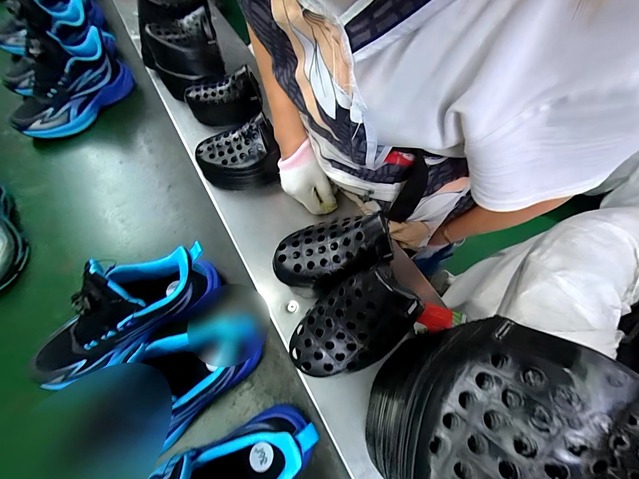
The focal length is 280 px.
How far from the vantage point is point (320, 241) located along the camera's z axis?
11.79 inches

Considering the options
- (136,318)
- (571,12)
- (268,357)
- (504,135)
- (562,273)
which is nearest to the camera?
(571,12)

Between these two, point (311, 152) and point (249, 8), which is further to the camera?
point (311, 152)

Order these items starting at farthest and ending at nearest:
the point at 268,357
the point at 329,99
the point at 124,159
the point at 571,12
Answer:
the point at 124,159 > the point at 268,357 > the point at 329,99 > the point at 571,12

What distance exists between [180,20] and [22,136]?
0.419 m

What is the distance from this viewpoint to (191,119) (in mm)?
590

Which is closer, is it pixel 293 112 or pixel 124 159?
pixel 293 112

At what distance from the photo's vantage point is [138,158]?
0.582 meters

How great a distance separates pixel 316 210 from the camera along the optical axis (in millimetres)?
474

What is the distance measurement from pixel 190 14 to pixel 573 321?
82.9cm

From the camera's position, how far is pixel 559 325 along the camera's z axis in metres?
0.425

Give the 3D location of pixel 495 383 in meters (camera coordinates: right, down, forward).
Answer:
(0.108, 0.088, 0.174)

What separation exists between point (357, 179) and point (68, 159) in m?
0.599

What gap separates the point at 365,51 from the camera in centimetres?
19.0

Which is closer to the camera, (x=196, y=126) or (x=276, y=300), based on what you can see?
(x=276, y=300)

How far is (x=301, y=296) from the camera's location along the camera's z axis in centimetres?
42.7

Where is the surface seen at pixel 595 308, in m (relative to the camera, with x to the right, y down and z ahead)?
(0.448, 0.112, 0.461)

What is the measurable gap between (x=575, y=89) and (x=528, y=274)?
1.320 feet

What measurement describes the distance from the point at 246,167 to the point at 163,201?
17.9 cm

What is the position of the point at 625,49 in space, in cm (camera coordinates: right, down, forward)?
(14.3, -8.9, 13.3)

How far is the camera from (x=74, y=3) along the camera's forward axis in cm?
63.5

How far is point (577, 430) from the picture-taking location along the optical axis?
5.70 inches

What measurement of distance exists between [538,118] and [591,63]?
40 millimetres
